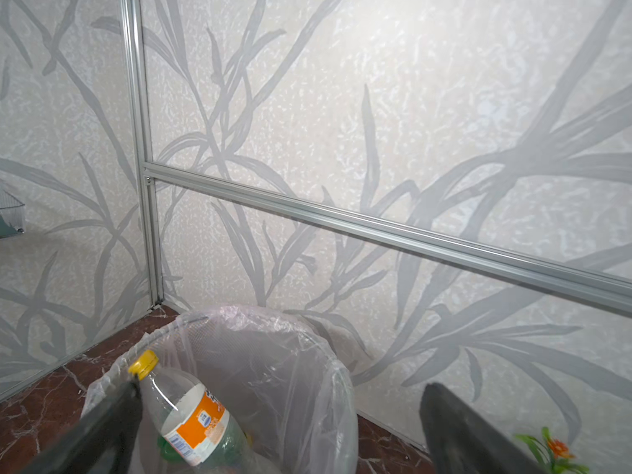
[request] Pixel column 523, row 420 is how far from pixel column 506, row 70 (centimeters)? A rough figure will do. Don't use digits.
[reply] Fifty centimetres.
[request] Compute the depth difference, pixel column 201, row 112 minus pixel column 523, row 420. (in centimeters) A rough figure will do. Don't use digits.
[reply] Nine centimetres.
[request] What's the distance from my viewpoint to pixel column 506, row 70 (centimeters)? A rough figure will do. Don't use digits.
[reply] Forty centimetres.
